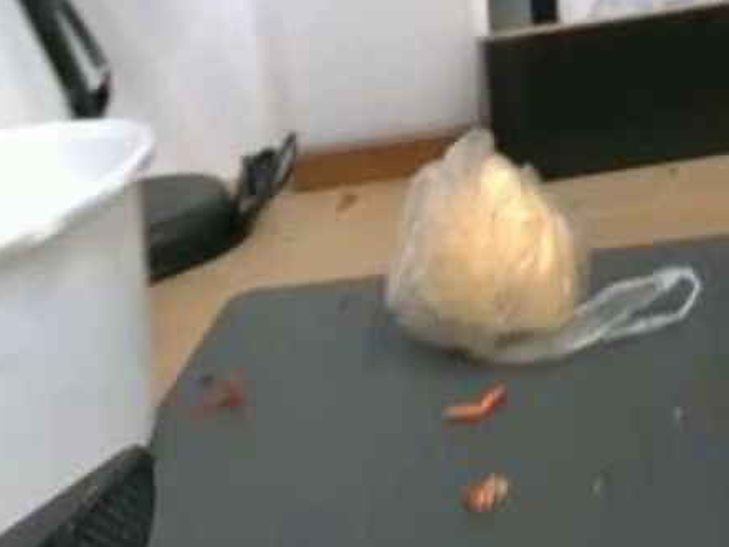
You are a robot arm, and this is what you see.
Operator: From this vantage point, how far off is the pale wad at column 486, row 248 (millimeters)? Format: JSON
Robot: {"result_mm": 341}
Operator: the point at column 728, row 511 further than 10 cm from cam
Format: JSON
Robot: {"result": true}
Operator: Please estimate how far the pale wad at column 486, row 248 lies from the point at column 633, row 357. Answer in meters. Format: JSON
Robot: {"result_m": 0.071}
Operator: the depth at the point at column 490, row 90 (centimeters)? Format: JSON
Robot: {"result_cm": 56.7}
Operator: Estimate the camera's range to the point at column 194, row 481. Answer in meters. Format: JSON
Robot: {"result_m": 0.313}
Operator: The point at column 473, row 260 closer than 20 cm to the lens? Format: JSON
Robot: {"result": false}
